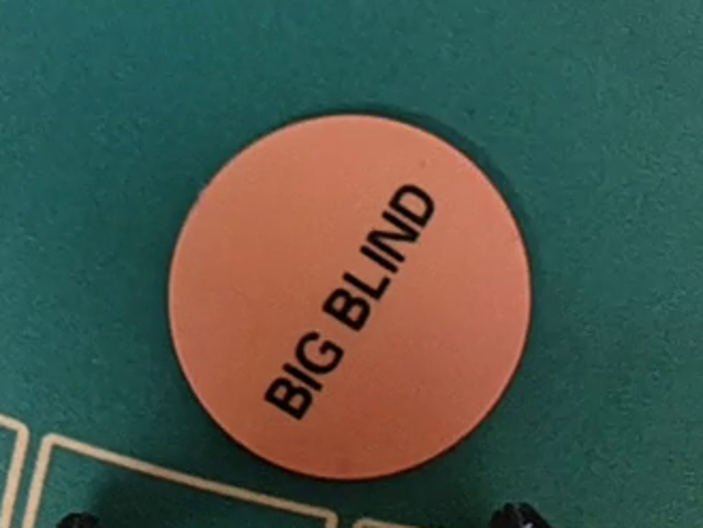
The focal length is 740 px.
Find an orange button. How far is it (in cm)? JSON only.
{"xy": [349, 289], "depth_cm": 9.9}
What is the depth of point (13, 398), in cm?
9.5
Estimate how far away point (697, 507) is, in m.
0.099
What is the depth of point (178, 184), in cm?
10.0
